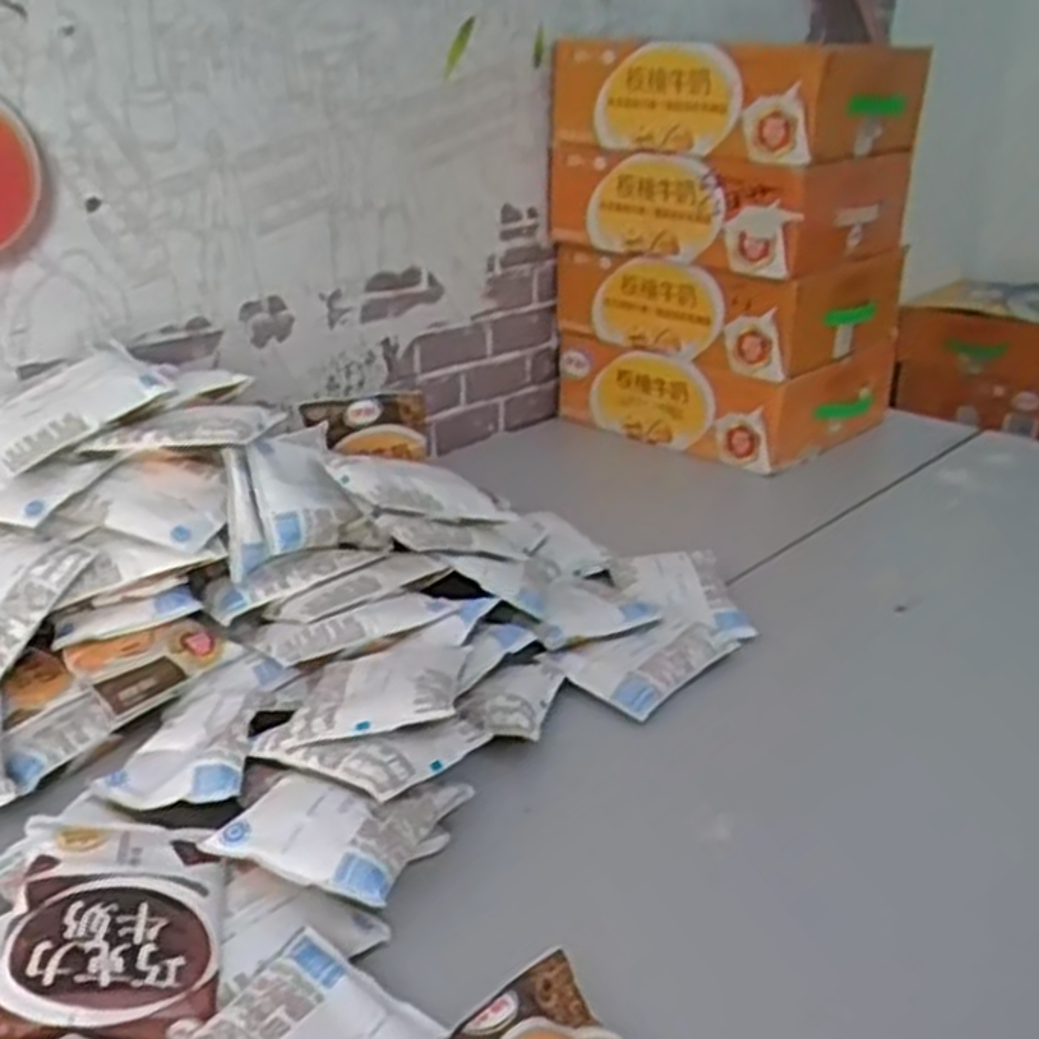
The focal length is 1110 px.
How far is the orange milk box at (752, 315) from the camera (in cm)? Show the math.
Edge pixels: (557, 312), (898, 315)
Real size ≈ 40.1 cm
Size in the image = √((898 − 557)² + (315 − 312)²) = 341 px
Depth = focal length × real size ÷ size in the image = 1110 × 40.1 ÷ 341 = 130.5 cm
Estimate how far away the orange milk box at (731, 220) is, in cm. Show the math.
Edge pixels: (549, 209), (903, 218)
Real size ≈ 39.2 cm
Size in the image = √((903 − 549)² + (218 − 209)²) = 354 px
Depth = focal length × real size ÷ size in the image = 1110 × 39.2 ÷ 354 = 122.9 cm
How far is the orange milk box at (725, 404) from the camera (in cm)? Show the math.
Edge pixels: (558, 404), (887, 406)
Real size ≈ 39.4 cm
Size in the image = √((887 − 558)² + (406 − 404)²) = 329 px
Depth = focal length × real size ÷ size in the image = 1110 × 39.4 ÷ 329 = 132.9 cm
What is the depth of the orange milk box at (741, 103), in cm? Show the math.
Edge pixels: (551, 99), (921, 108)
Real size ≈ 40.0 cm
Size in the image = √((921 − 551)² + (108 − 99)²) = 370 px
Depth = focal length × real size ÷ size in the image = 1110 × 40.0 ÷ 370 = 120.0 cm
